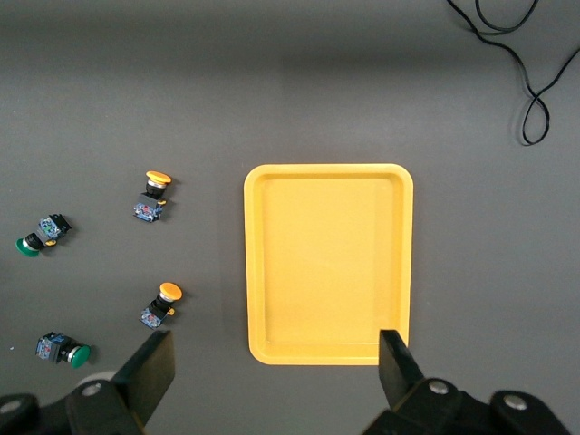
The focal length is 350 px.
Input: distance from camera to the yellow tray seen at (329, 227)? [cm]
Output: 58.3 centimeters
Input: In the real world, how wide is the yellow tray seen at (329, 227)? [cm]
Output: 26.2 centimeters
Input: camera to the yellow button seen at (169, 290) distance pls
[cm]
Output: 59.4 centimeters
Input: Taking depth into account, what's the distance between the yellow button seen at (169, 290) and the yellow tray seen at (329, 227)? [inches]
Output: 11.4 inches
